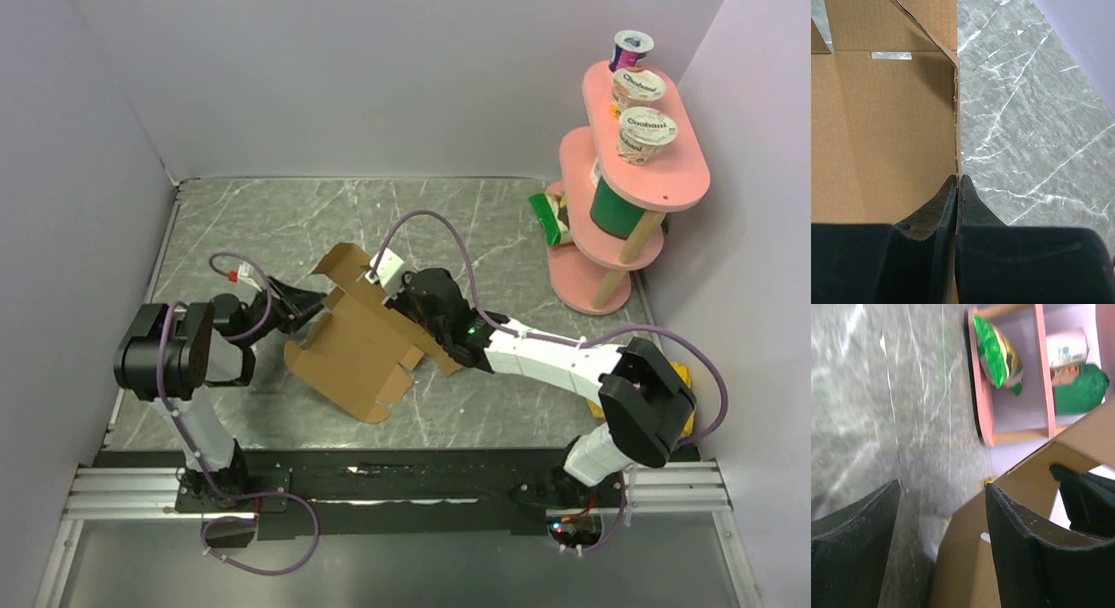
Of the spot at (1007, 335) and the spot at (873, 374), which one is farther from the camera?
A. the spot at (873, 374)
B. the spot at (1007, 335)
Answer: B.
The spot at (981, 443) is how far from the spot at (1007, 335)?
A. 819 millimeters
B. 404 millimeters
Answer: B.
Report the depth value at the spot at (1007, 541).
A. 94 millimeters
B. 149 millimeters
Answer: A.
